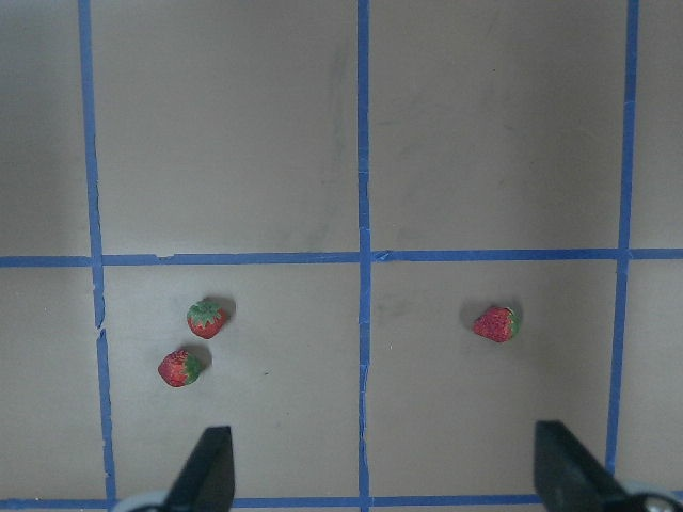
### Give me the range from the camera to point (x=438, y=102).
Relative to the camera, point (x=438, y=102) sits at a depth of 43.6 centimetres.

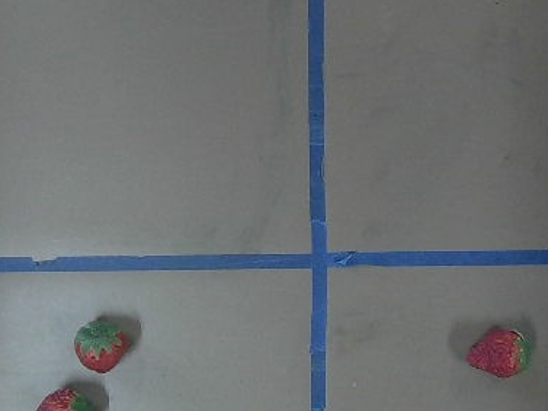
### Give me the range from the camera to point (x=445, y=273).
Relative to the camera, point (x=445, y=273) sits at a depth of 44.7 centimetres.

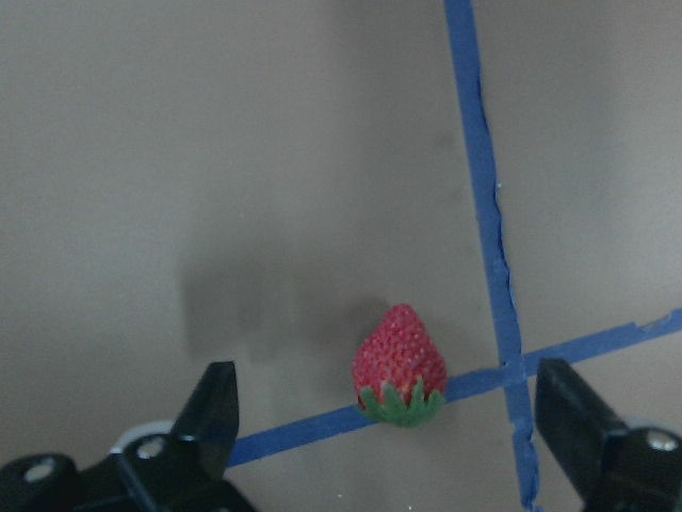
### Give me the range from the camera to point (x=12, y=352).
Relative to the camera, point (x=12, y=352) sits at a depth of 15.8 centimetres.

